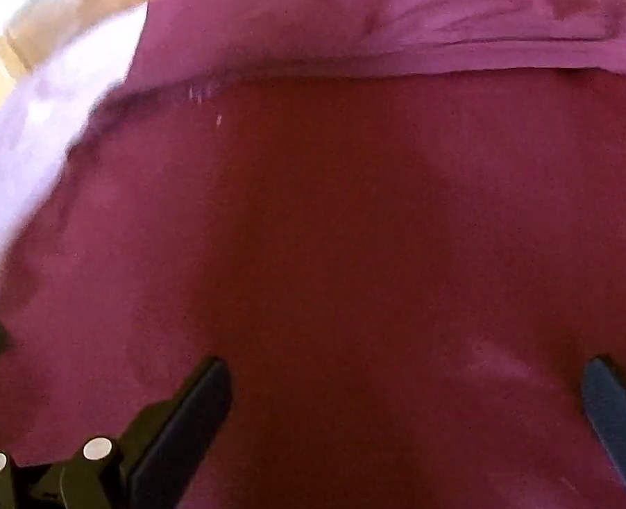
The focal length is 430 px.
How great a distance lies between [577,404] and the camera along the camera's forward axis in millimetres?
103

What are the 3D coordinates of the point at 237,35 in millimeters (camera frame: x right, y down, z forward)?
(-60, -151, 271)

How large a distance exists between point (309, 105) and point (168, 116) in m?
0.113

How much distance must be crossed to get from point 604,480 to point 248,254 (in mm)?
156

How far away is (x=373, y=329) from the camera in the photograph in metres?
0.143

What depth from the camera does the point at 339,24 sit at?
23.1 cm

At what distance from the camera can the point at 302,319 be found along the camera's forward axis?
15.5 cm

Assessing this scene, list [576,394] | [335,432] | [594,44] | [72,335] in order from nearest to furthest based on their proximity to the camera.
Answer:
[576,394] < [335,432] < [594,44] < [72,335]

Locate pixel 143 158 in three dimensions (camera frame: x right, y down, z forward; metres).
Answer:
(-0.112, -0.059, 0.258)

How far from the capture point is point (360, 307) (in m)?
0.149

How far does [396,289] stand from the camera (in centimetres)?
14.7

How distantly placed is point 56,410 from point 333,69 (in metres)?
0.238

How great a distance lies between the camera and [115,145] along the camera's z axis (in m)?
0.284

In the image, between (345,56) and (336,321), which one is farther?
(345,56)

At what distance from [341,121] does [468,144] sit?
0.065 metres

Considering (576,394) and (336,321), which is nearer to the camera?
(576,394)

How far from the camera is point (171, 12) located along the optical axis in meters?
0.329

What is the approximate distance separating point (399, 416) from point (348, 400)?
0.058ft

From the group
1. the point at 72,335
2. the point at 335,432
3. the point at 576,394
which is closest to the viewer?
the point at 576,394

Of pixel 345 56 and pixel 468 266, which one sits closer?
pixel 468 266

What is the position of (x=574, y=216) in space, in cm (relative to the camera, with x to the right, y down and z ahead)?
(9.4, -1.3, 13.4)

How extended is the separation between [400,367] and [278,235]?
7.7cm

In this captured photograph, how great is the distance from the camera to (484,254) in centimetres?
14.1
